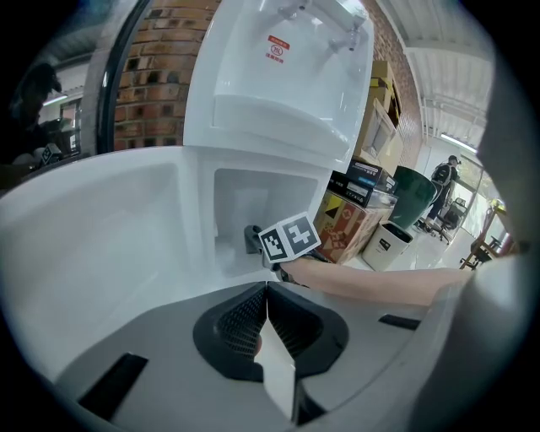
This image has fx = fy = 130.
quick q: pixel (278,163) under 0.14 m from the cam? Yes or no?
No.

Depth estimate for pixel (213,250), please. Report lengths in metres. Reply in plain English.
Maybe 0.250 m.

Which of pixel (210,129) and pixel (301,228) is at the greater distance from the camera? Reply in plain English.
Pixel (301,228), by depth.

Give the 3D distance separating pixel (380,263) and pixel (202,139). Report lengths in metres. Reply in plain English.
Looks like 0.869 m.

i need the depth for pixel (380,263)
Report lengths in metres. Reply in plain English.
0.539 m.

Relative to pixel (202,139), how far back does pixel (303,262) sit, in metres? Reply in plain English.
Pixel (303,262) is farther by 0.098 m.

